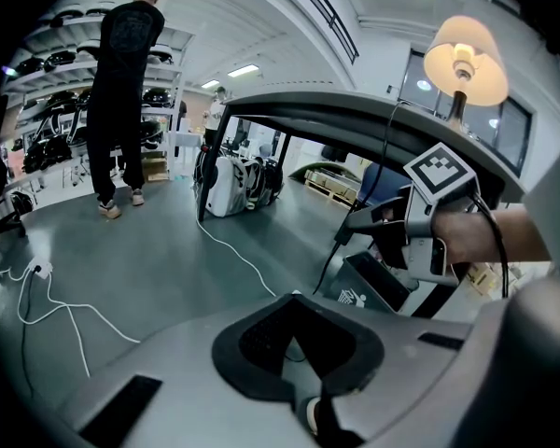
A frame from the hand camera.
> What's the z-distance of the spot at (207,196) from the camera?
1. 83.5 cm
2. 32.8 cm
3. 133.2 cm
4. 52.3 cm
1.
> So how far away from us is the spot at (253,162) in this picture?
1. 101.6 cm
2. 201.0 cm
1.
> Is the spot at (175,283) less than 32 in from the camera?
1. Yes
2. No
1.
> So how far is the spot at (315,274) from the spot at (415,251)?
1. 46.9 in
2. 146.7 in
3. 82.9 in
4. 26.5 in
4.
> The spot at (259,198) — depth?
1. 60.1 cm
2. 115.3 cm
2.
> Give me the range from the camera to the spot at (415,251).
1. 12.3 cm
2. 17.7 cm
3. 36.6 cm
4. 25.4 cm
1.
